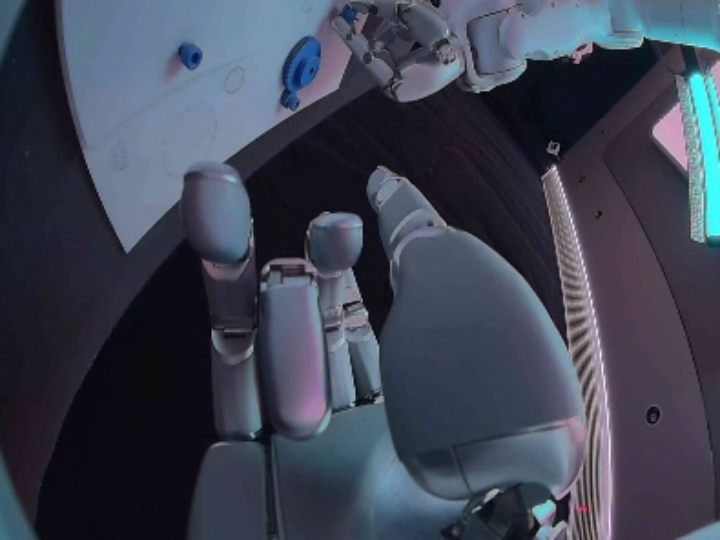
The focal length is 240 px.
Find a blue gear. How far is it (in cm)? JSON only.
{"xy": [301, 68], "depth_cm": 24.7}
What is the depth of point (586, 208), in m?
2.118
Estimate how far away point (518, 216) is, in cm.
183.7
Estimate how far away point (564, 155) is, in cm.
272.4
